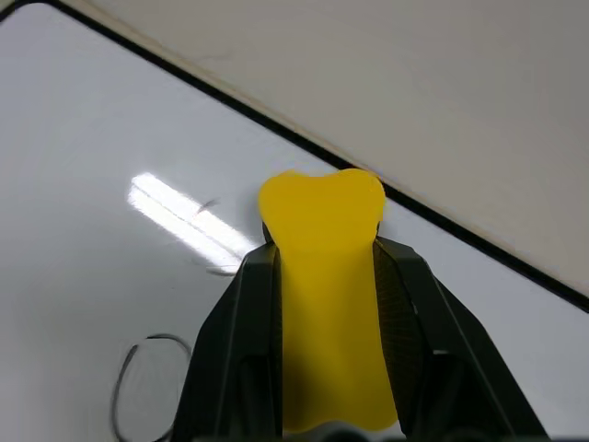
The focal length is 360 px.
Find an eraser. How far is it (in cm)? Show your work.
Location: (327, 277)
Edges: (320, 177), (333, 420)
Apparent size = sqrt((333 - 320)^2 + (420 - 177)^2) = 243 px
Actual size ≈ 6.2 cm
Distance from the camera = focal length * actual size / apparent size = 360 * 6.2 / 243 = 9.2 cm
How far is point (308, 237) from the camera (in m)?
0.096
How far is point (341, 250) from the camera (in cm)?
9.5
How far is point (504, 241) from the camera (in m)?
0.119
